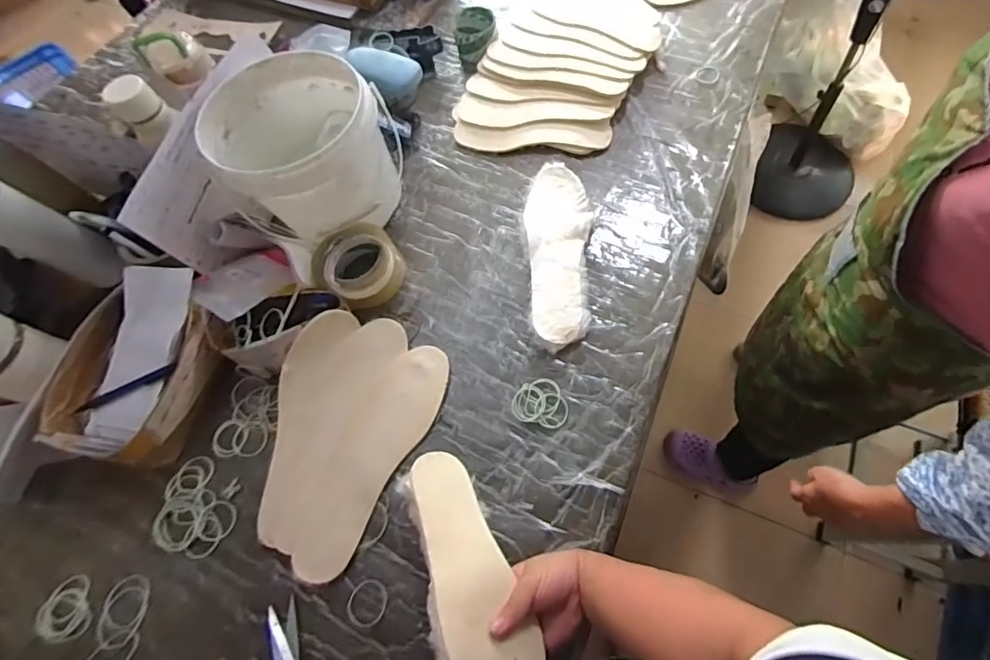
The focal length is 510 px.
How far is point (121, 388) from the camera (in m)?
0.586
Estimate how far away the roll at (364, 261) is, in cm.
70.4
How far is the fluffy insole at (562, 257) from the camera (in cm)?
72.9
